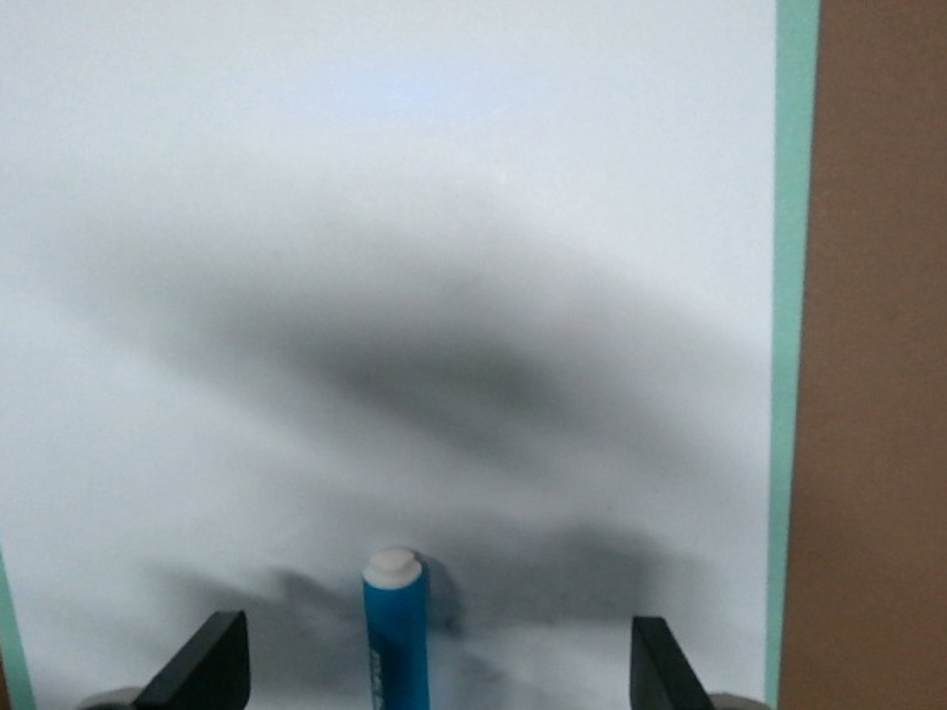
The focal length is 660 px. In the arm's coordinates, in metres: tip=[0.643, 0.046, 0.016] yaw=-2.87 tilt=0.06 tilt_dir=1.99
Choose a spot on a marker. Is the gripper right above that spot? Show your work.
Marker: pixel (397, 670)
Spot straight below the gripper: (448, 598)
Offset right in the image ≈ -0.013 m
Offset up in the image ≈ -0.014 m
Image right, in the arm's axes = (cos(yaw), sin(yaw)) = (cos(-2.87), sin(-2.87)) = (-0.963, -0.268)
Image up, in the arm's axes = (-sin(yaw), cos(yaw)) = (0.268, -0.963)
Move = offset right × image right + offset up × image up = -0.013 × (-0.963, -0.268) + (-0.014) × (0.268, -0.963) = (0.009, 0.017) m
Target = tip + move = (0.643, 0.046) + (0.009, 0.017) = (0.652, 0.063) m
Length of the move = √(0.009² + 0.017²) = 0.019 m
Lined up (within 0.02 m)? 0.019 < 0.02, so yes
